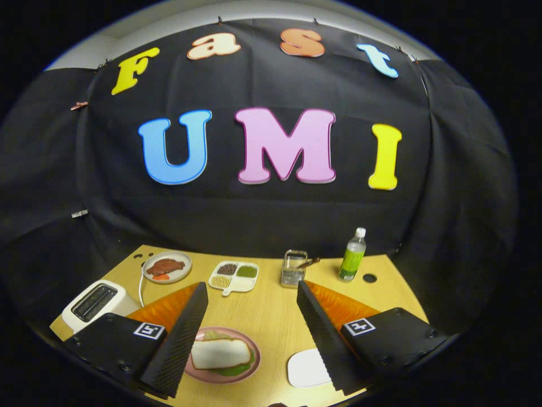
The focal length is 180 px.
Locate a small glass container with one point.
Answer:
(293,268)

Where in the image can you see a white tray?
[307,368]

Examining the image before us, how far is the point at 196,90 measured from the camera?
1.831ft

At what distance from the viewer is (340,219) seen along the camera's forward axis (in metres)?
0.721

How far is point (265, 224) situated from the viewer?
72.2 centimetres

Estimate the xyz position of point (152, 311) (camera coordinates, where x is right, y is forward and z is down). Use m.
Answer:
(-0.073, 0.080, 0.078)

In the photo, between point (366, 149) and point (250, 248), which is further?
point (250, 248)

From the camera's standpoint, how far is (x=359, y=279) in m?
0.551

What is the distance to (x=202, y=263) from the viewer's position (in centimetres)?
66.6

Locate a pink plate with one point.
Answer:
(223, 379)

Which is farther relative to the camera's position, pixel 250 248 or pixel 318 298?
pixel 250 248

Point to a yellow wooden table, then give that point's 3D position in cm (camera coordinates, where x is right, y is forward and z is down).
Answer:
(271,316), at (0.9, 41.0, 34.7)

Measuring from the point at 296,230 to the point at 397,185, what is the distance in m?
0.515

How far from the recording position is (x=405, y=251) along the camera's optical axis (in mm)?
817

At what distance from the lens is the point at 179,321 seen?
0.076 m

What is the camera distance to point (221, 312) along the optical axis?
418mm

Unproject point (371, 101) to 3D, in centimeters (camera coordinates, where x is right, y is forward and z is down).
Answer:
(43.4, 57.3, -48.9)

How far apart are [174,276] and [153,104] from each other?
0.821 metres

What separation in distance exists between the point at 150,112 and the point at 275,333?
1.009 m

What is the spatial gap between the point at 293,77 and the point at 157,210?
2.817 feet

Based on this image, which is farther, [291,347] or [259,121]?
[259,121]

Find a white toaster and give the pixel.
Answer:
(95, 304)

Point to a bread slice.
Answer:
[220, 354]
